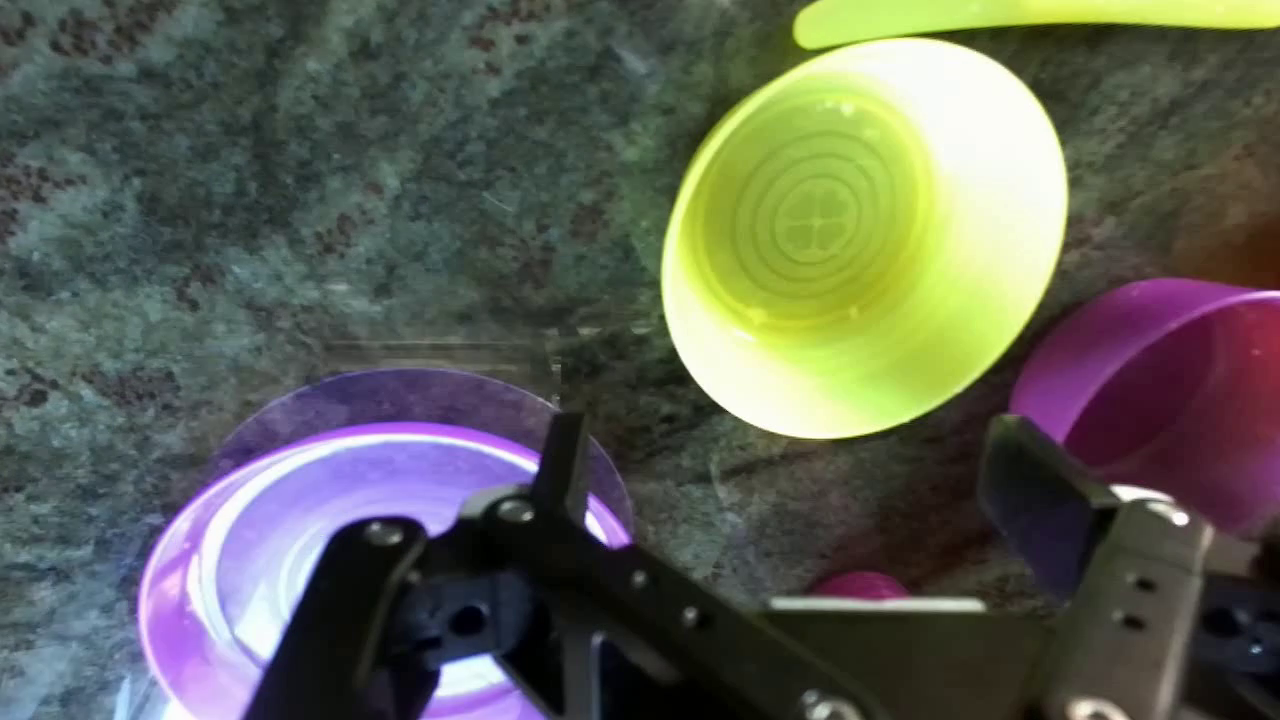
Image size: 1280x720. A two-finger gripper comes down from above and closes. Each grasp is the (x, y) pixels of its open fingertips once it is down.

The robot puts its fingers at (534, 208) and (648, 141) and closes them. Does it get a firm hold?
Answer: No

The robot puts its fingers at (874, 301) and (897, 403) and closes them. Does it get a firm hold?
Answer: Yes

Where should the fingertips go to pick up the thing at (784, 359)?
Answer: [[696, 396], [760, 325]]

